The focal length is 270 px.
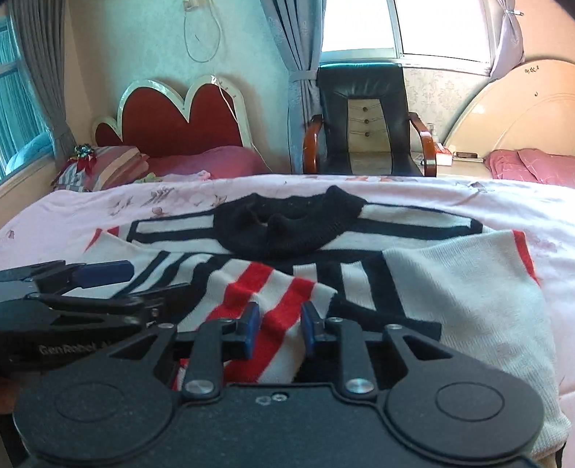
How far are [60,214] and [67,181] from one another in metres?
1.296

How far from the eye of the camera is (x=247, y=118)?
5.102 ft

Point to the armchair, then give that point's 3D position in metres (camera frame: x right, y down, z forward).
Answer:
(364,118), at (0.396, -0.597, 1.269)

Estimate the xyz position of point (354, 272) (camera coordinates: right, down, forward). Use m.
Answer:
(0.050, 0.029, 0.198)

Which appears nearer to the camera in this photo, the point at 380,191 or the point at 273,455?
the point at 273,455

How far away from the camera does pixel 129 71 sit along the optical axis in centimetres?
148.4

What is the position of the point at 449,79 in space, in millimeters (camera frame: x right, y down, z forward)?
(900, -868, 1125)

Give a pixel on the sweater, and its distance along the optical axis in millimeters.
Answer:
(451, 275), 171 millimeters

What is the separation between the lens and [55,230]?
0.405m

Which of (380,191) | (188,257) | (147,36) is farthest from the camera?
(147,36)

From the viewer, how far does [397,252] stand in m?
0.199

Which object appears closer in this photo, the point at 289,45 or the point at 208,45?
the point at 289,45

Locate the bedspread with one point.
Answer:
(69,216)

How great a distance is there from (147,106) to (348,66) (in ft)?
4.383

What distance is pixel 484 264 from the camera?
0.170 m

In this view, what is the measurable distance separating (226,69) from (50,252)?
147.6 cm

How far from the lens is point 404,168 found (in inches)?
44.96

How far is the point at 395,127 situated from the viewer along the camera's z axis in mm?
1251

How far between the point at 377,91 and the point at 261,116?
2.316 feet

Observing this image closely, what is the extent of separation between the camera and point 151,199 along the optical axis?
1.309 ft
